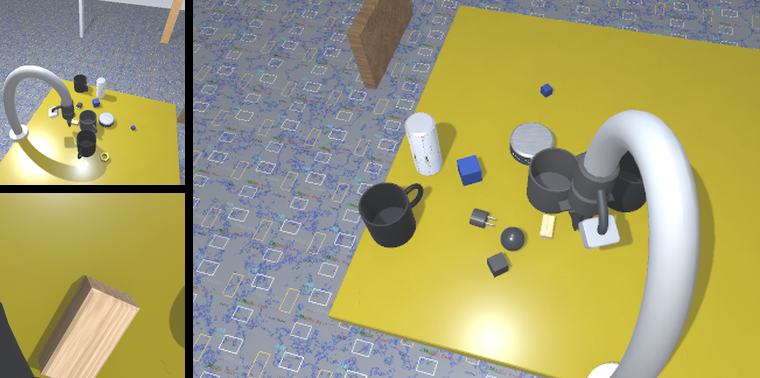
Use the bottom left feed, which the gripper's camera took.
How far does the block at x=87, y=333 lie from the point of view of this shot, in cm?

Looks like 15.7 cm.

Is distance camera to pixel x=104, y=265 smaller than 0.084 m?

No

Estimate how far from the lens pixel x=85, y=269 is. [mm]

Pixel x=85, y=269 sits about 160 mm away.

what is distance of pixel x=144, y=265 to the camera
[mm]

It's 165 mm away.

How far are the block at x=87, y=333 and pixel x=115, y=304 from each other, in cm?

Somewhere around 1.6 cm.

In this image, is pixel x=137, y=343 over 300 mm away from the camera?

No

